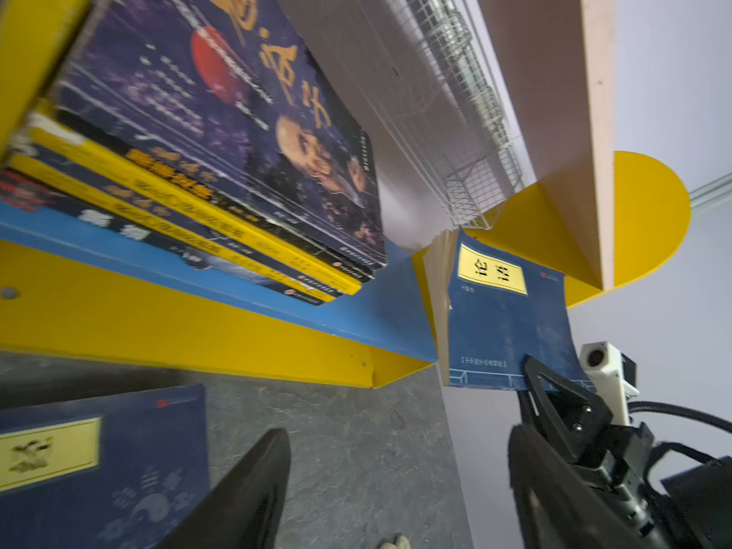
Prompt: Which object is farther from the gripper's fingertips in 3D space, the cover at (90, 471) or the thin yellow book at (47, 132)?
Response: cover

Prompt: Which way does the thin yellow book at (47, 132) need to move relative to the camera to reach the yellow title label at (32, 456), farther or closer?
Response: farther

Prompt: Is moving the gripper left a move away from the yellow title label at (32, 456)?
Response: no

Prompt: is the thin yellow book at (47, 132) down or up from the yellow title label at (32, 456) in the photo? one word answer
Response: up

